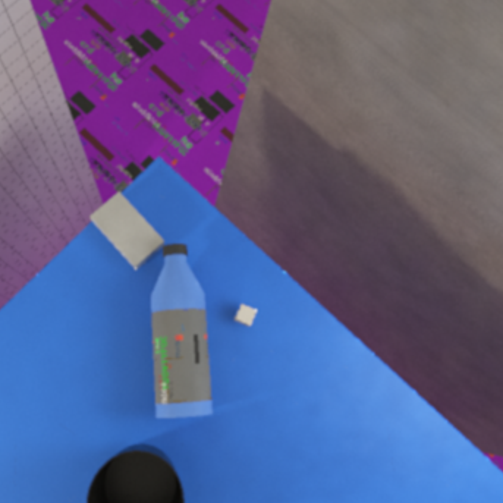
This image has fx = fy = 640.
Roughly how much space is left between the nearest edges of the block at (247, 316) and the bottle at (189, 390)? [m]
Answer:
0.038
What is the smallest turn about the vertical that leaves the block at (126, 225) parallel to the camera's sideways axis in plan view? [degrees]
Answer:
46
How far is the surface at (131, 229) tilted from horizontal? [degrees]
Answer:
0
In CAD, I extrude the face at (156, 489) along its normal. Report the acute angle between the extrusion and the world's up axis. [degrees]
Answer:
0
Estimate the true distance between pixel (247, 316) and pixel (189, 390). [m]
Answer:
0.121
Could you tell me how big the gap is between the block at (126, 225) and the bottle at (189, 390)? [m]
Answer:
0.006
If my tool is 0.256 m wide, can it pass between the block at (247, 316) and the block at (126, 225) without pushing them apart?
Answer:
No
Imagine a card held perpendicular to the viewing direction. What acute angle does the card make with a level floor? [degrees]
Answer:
14
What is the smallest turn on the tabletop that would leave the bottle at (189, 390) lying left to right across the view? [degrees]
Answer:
85
